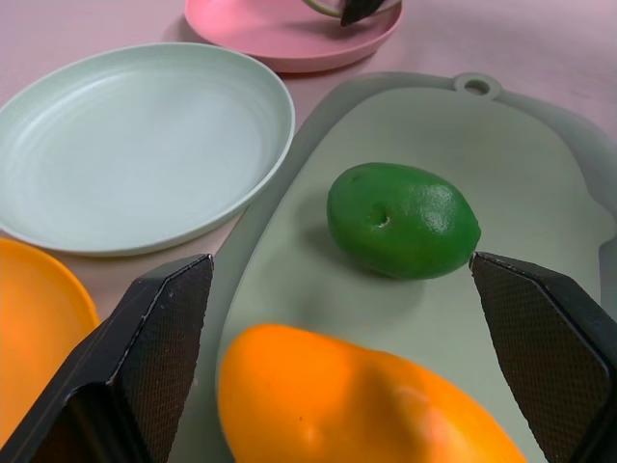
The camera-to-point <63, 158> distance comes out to 245 mm.
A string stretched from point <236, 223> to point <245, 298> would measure 48 mm.
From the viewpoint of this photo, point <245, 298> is 178 mm away.
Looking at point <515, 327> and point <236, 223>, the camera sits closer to point <515, 327>.
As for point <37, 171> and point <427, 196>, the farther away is point <37, 171>.
